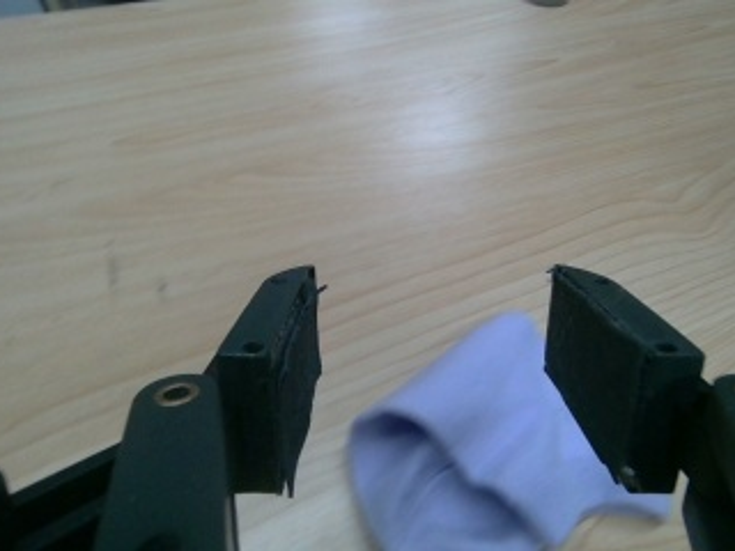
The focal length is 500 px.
The camera sees the spot at x=262, y=191 at a depth of 278 mm.
The camera sees the spot at x=304, y=412 at a depth of 88 mm.
The camera sees the spot at x=432, y=175 at a depth of 293 mm.
The camera sees the spot at x=729, y=255 at a depth of 264 mm.
The camera sees the spot at x=377, y=258 at a depth of 252 mm.
The camera sees the spot at x=621, y=272 at a depth of 253 mm.
